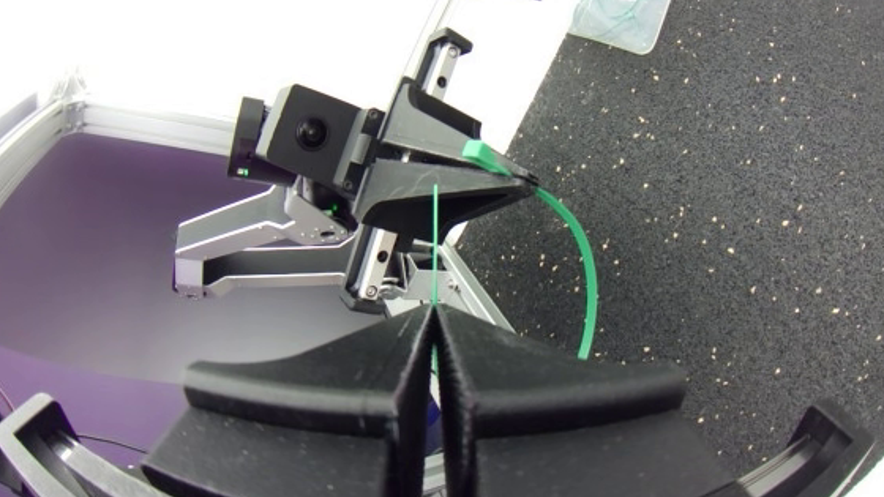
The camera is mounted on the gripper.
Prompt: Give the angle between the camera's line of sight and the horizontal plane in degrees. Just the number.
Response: 35

